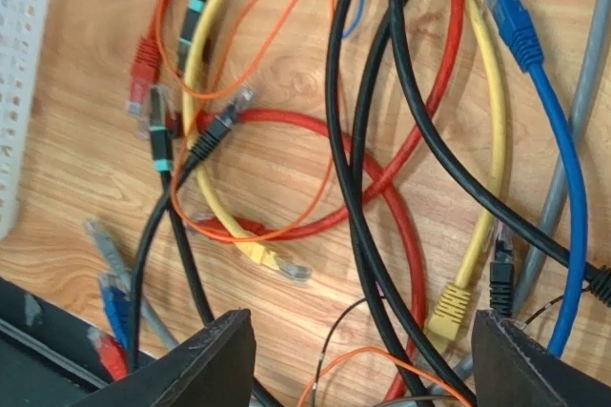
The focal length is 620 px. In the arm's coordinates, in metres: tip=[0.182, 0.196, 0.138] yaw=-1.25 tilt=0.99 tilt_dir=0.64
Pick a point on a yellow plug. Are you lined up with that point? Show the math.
Yellow plug: at (443, 323)
Where the gripper would land if lowered vertically: (489, 304)
Error right in the image ~ -0.017 m
Error up in the image ~ -0.008 m
Image right, in the arm's axes = (cos(yaw), sin(yaw)) = (cos(-1.25), sin(-1.25)) = (0.315, -0.949)
Image up, in the arm's axes = (-sin(yaw), cos(yaw)) = (0.949, 0.315)
Move = error right * image right + error up * image up = -0.017 * (0.315, -0.949) + (-0.008) * (0.949, 0.315) = (-0.013, 0.014) m
New position = tip + move = (0.182, 0.196) + (-0.013, 0.014) = (0.169, 0.210) m
Length of the move = sqrt((-0.013)**2 + 0.014**2) = 0.019 m
Lined up (within 0.02 m)? 0.019 < 0.02, so yes
